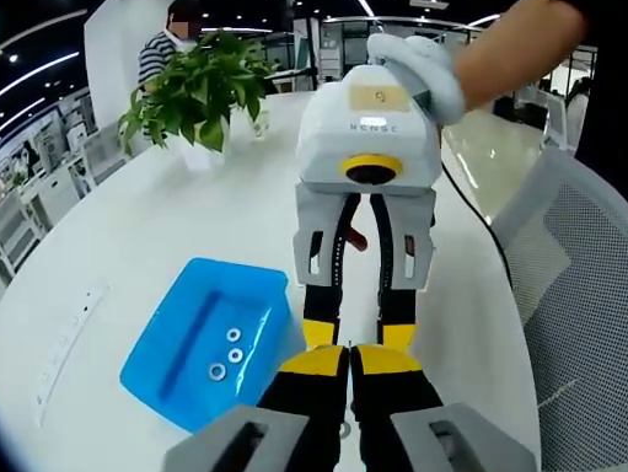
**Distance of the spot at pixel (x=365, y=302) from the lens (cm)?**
Approx. 26.8 centimeters.

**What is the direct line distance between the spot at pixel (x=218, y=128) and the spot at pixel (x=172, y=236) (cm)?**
Approx. 24.6 centimeters.

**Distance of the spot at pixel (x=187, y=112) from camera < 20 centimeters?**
No.

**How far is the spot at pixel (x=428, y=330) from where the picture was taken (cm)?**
Approx. 22.9 centimeters.

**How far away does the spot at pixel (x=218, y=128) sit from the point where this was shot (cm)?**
Approx. 49.5 centimeters.

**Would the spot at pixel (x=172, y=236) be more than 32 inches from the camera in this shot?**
No.

